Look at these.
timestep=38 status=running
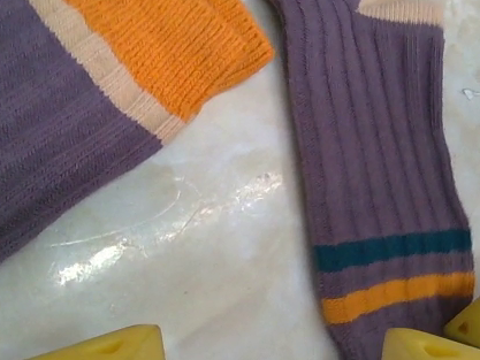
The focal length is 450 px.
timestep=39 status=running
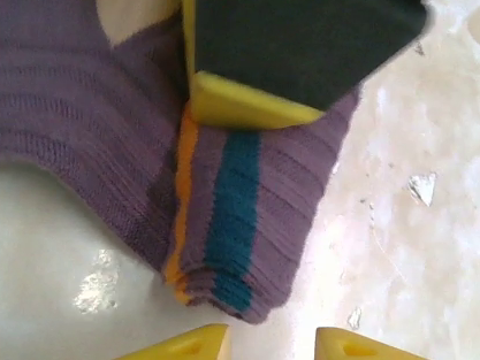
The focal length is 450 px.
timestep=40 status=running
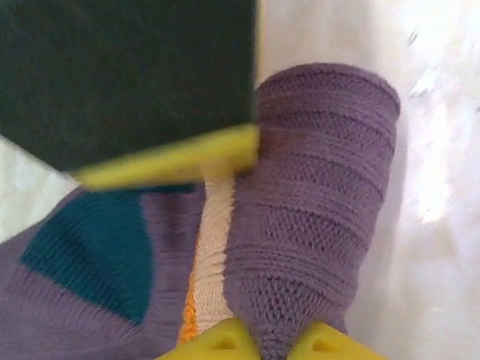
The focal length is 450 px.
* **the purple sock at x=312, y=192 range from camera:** 96 mm
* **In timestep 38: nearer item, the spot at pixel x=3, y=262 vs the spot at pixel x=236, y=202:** the spot at pixel x=3, y=262
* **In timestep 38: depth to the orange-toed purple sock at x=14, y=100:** 133 mm
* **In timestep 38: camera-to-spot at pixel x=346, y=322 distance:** 174 mm
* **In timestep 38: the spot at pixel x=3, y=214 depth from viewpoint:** 125 mm
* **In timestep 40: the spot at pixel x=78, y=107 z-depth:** 70 mm
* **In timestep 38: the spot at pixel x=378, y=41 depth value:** 221 mm
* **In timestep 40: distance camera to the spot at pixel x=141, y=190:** 158 mm
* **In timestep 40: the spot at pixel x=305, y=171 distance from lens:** 98 mm
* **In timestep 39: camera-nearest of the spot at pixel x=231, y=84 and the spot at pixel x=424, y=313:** the spot at pixel x=231, y=84
